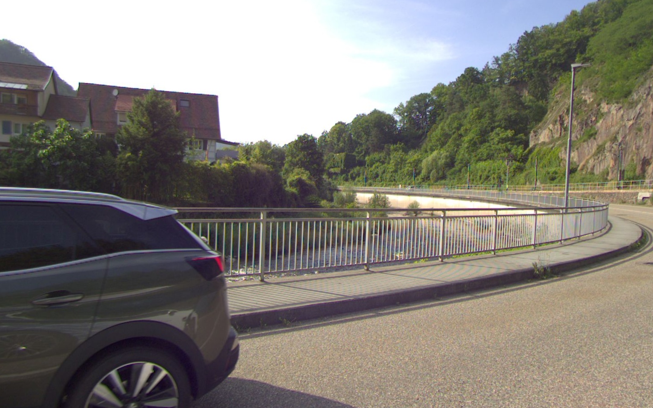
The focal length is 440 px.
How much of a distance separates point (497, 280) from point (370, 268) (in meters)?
2.62

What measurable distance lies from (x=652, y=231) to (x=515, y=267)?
56.9ft

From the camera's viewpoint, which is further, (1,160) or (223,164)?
(223,164)

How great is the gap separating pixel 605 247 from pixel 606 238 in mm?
2995

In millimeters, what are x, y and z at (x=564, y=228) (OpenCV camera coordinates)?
(8411, 833, 16047)

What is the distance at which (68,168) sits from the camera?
3579 cm

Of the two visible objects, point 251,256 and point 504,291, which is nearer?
point 251,256

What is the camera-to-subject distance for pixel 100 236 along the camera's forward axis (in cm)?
265

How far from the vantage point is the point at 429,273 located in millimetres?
8674

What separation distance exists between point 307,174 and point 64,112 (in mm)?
34074

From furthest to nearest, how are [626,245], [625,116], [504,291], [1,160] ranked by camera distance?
[625,116] → [1,160] → [626,245] → [504,291]

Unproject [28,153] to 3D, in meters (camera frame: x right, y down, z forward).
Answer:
(-24.99, -4.07, 36.32)

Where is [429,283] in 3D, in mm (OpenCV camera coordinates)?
(1778, 1335, 7838)

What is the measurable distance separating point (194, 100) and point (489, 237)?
181 feet

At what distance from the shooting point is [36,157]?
36227 mm

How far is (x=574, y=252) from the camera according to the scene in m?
12.6

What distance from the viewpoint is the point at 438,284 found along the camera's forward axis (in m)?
8.02

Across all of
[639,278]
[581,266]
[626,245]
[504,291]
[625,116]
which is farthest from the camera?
[625,116]

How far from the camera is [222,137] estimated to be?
194 ft

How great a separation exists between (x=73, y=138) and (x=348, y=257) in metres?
36.8

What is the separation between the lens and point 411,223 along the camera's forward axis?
32.2 feet

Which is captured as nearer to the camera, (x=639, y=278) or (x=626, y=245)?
(x=639, y=278)

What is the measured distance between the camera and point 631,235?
18.3 m
